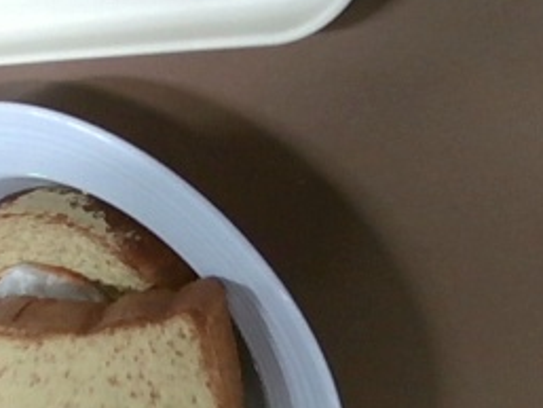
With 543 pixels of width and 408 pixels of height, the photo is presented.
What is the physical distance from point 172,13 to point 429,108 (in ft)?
0.270

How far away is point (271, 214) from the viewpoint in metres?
0.279

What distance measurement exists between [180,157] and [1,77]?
0.081 m

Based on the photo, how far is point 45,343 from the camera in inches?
10.23

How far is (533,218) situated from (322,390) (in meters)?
0.080

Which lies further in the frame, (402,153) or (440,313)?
(440,313)

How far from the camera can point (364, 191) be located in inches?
10.18

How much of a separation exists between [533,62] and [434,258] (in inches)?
2.67

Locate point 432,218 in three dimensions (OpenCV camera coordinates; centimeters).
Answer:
(4.6, 0.5, 25.3)

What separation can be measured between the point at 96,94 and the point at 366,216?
10.4 centimetres

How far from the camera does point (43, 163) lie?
272 millimetres

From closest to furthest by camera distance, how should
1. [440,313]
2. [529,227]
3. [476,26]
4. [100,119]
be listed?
1. [476,26]
2. [529,227]
3. [440,313]
4. [100,119]

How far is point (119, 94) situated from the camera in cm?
28.2

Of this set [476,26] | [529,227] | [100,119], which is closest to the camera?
[476,26]

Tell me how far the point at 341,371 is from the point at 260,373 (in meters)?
0.039

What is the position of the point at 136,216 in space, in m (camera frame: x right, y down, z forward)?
(-0.045, 0.004, 0.265)

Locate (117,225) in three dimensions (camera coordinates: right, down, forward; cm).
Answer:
(-5.3, 0.7, 27.5)

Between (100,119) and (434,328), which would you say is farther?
(100,119)

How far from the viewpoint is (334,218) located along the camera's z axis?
0.268 m

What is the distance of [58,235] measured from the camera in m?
0.285

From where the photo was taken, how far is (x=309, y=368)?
0.847 feet

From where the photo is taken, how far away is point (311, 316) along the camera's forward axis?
11.54 inches

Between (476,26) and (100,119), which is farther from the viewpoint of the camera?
(100,119)
